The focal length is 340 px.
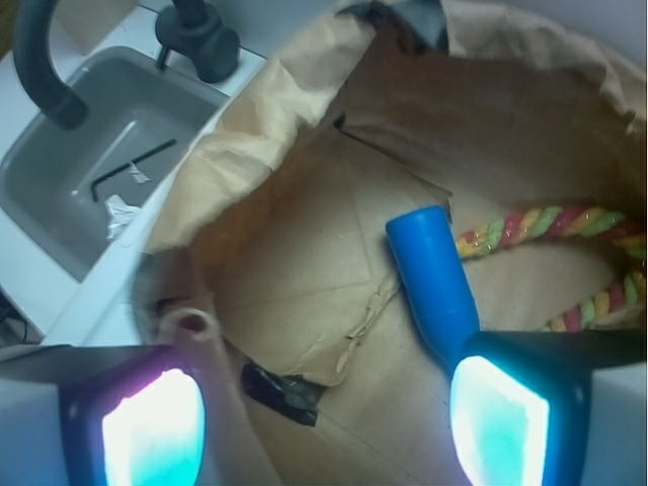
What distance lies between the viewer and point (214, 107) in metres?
0.317

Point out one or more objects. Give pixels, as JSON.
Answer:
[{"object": "grey sink", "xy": [96, 177]}, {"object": "blue bottle", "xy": [431, 277]}, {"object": "dark faucet", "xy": [204, 42]}, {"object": "red-yellow-green rope", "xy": [547, 229]}, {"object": "brown paper bag", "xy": [252, 123]}]
